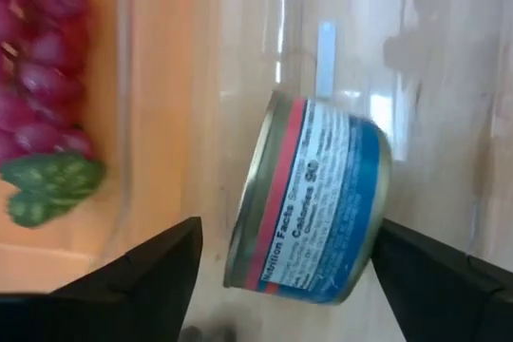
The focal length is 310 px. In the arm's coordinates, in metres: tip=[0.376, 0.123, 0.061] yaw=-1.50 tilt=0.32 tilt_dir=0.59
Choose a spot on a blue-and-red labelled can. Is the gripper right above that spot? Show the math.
Blue-and-red labelled can: pixel (309, 199)
Spot straight below the gripper: (287, 227)
Gap right in the picture ≈ 0.007 m
Gap up in the picture ≈ 0.013 m
Picture right, in the arm's axes = (cos(yaw), sin(yaw)) = (cos(-1.50), sin(-1.50)) = (0.071, -0.997)
Picture up, in the arm's axes = (-sin(yaw), cos(yaw)) = (0.997, 0.071)
Move = gap right · picture right + gap up · picture up = 0.007 · (0.071, -0.997) + 0.013 · (0.997, 0.071) = (0.013, -0.006) m
Target = tip + move = (0.376, 0.123) + (0.013, -0.006) = (0.389, 0.117) m
Distance to move = √(0.013² + (-0.006)²) = 0.014 m
Lined up (within 0.02 m)? 0.014 < 0.02, so yes
